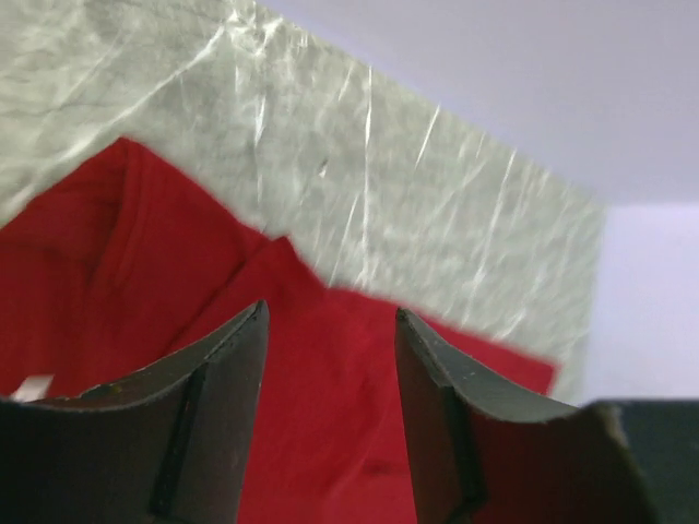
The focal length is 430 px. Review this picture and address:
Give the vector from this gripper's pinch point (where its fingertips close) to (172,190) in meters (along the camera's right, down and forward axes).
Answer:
(-0.092, -0.059, 0.088)

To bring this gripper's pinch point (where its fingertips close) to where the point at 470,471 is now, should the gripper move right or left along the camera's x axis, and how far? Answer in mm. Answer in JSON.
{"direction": "right", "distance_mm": 24}

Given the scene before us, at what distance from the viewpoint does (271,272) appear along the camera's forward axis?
0.928 feet

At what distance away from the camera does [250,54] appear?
0.899 ft

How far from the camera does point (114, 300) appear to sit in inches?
8.85

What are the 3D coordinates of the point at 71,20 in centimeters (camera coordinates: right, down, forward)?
(-13.7, -12.2, 21.0)

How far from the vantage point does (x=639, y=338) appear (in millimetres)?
686

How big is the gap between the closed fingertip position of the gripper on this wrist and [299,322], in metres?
0.160

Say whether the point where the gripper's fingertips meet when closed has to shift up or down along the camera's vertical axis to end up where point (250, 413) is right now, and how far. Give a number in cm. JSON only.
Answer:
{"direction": "down", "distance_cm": 2.7}

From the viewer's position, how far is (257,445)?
29.4cm

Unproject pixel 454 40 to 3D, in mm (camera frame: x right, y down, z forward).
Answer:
(75, -156, 296)

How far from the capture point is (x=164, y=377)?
0.275 ft

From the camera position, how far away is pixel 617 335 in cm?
70.8

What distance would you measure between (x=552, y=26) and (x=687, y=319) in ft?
1.943

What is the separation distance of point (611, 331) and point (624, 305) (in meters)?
0.049

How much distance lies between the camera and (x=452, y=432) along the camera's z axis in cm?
7.0

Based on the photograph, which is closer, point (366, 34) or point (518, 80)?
point (366, 34)

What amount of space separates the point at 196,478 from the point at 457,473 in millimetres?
51

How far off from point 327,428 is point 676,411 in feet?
1.068

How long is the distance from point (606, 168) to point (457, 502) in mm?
581

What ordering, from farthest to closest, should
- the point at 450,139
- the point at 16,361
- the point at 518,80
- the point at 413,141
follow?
the point at 450,139, the point at 413,141, the point at 518,80, the point at 16,361

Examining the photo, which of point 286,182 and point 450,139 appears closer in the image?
point 286,182

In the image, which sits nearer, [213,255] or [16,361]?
[16,361]

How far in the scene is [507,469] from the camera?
0.054 meters

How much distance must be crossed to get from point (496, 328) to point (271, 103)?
374 mm

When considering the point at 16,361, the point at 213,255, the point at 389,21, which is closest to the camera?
the point at 16,361

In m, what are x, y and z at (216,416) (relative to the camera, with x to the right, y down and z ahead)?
(-0.029, 0.034, 0.095)
